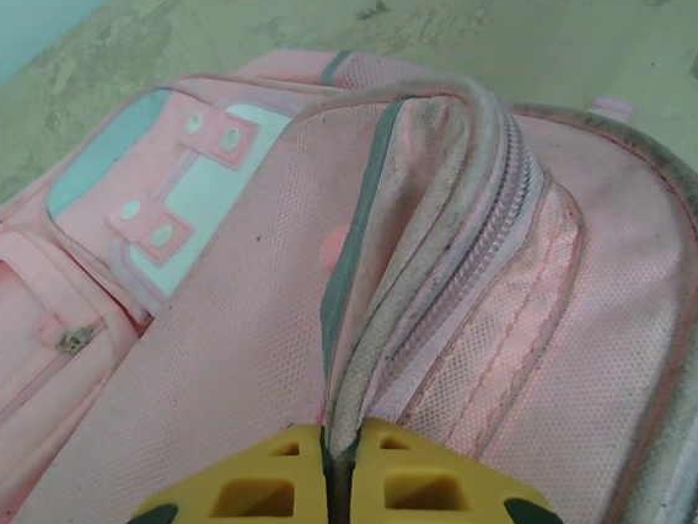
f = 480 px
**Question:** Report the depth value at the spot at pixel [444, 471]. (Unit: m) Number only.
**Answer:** 0.071

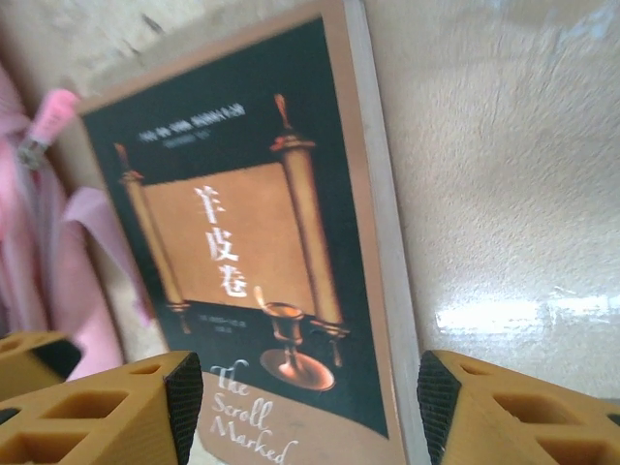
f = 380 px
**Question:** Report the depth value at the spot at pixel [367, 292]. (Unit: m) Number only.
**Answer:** 0.127

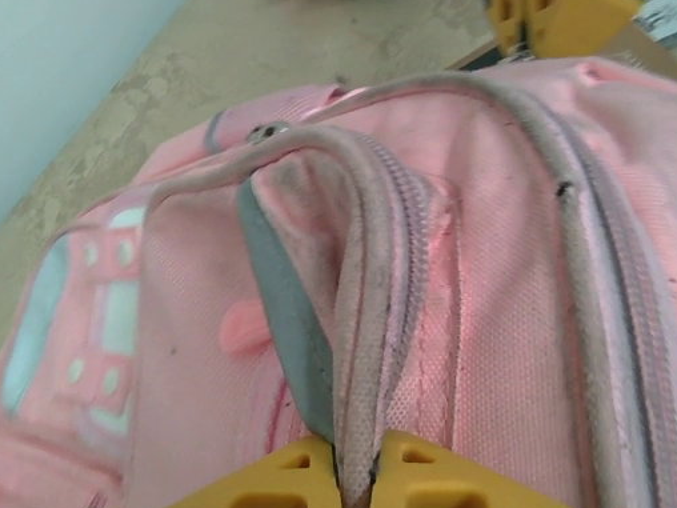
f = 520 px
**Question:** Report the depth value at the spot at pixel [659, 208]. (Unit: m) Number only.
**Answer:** 0.111

